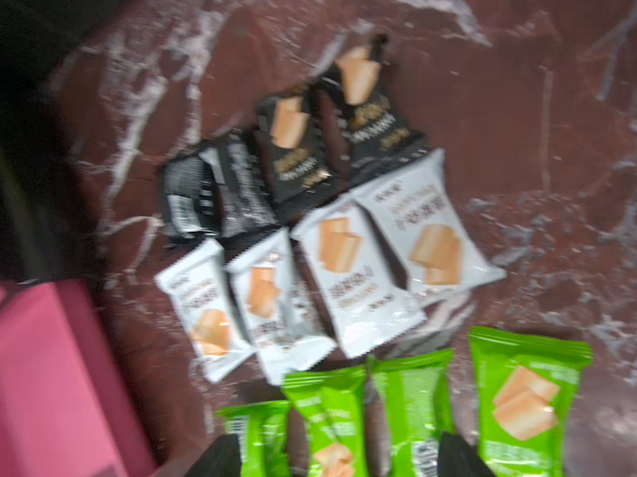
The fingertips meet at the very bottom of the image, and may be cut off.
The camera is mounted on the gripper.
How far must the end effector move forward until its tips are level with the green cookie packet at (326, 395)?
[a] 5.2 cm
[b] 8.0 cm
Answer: b
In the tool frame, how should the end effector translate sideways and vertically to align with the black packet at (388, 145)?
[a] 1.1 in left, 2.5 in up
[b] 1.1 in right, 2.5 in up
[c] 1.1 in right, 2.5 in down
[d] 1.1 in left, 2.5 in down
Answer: b
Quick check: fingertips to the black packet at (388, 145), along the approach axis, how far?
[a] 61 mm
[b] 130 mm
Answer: b
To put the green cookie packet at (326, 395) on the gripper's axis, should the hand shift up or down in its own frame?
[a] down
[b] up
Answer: a
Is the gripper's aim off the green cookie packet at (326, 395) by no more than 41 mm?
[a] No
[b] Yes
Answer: a
